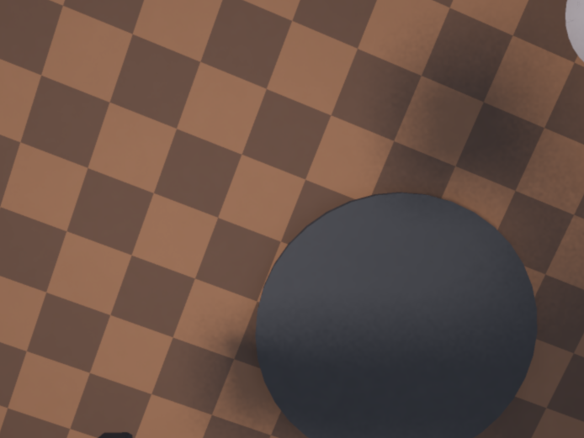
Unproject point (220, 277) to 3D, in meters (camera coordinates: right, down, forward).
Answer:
(-0.026, 0.022, 0.170)

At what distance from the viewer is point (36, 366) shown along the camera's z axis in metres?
0.174

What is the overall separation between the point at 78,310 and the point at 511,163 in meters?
0.166

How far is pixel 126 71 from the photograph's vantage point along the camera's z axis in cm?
15.9

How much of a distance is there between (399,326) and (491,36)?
0.107 m

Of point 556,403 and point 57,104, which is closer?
point 57,104

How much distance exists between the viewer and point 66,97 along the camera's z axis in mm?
160

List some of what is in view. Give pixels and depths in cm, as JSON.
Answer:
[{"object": "coaster", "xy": [395, 324], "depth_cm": 17.0}]

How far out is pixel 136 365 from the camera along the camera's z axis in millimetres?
174

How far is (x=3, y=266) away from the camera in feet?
0.550

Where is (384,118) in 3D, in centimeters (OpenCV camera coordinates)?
(3.2, -3.6, 16.3)

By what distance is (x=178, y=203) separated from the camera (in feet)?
0.544

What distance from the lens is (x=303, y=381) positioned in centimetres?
17.3

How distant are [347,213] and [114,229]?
3.28 inches

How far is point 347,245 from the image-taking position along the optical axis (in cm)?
16.5

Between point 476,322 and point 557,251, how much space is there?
4.0cm
